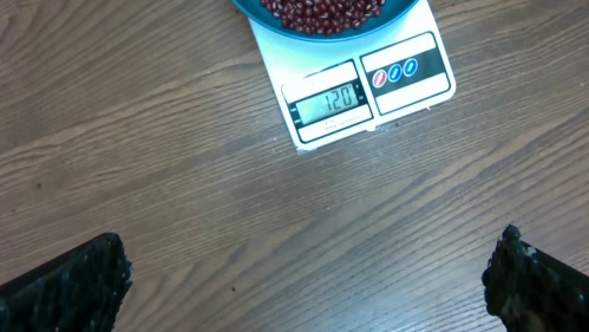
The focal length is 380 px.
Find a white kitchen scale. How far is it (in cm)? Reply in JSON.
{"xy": [352, 84], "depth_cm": 33.7}
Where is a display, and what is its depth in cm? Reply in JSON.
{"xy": [335, 101], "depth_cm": 33.8}
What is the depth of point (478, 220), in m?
0.349
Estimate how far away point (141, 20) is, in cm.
36.3
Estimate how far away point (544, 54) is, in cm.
35.4
